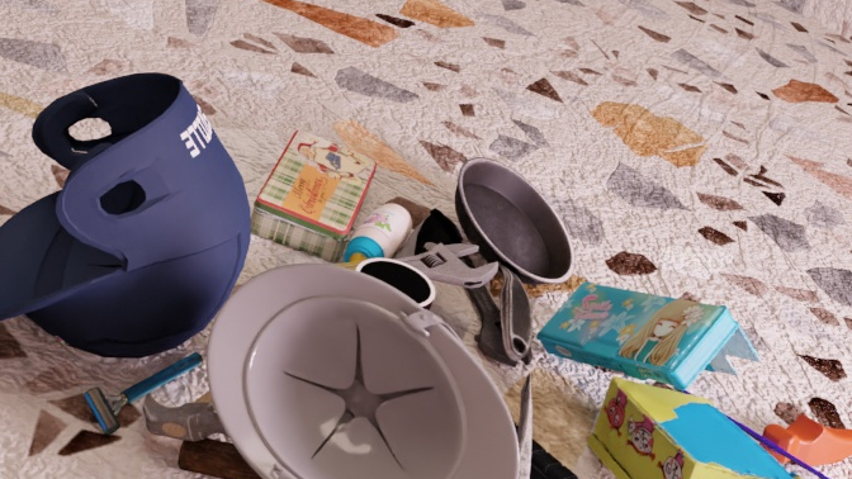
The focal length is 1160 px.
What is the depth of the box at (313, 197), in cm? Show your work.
Opposite edges: (332, 142), (290, 247)
Physical size across the line of sight ≈ 13.5 cm
Apparent size = √((332 - 290)² + (247 - 142)²) = 113 px
Distance = focal length · physical size / apparent size = 1160 · 13.5 / 113 = 138.6 cm
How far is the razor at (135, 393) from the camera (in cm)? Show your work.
Opposite edges: (89, 407), (203, 359)
Physical size across the line of sight ≈ 11.1 cm
Apparent size = √((203 - 89)² + (407 - 359)²) = 124 px
Distance = focal length · physical size / apparent size = 1160 · 11.1 / 124 = 103.8 cm
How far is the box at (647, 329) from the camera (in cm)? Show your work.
Opposite edges: (550, 319), (757, 358)
Physical size across the line of sight ≈ 22.2 cm
Apparent size = √((757 - 550)² + (358 - 319)²) = 211 px
Distance = focal length · physical size / apparent size = 1160 · 22.2 / 211 = 122.0 cm
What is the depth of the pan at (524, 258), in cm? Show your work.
Opposite edges: (463, 164), (530, 355)
Physical size across the line of sight ≈ 23.4 cm
Apparent size = √((530 - 463)² + (355 - 164)²) = 202 px
Distance = focal length · physical size / apparent size = 1160 · 23.4 / 202 = 134.4 cm
